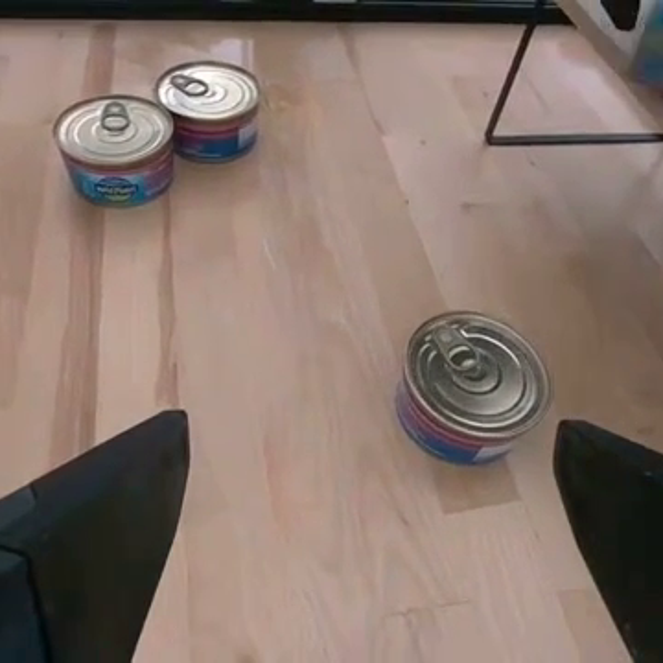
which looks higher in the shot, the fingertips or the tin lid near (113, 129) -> the tin lid near (113, 129)
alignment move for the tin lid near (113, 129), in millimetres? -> left 167 / up 45
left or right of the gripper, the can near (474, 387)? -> right
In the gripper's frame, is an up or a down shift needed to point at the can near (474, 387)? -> down
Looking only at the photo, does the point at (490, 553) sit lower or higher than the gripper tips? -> lower
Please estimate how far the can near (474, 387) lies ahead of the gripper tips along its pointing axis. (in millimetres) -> 207
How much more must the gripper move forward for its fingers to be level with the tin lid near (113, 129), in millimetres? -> 369
